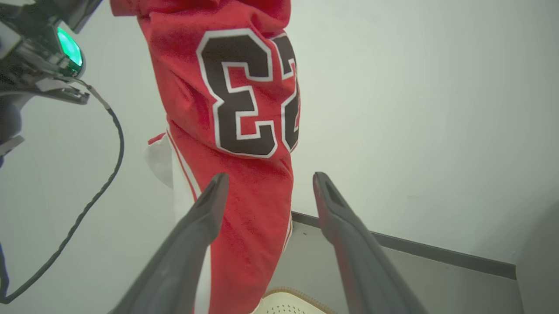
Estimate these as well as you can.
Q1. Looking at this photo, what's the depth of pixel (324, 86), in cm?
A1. Its depth is about 61.9 cm.

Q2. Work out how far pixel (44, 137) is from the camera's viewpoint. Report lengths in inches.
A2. Estimated at 18.3 in.

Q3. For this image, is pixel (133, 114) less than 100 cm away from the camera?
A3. Yep.

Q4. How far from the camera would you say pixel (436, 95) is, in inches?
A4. The camera is 18.7 in from pixel (436, 95).

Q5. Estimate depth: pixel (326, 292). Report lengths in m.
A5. Close to 0.652 m.

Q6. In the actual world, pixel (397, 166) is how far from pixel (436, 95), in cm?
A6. It's about 20.0 cm.

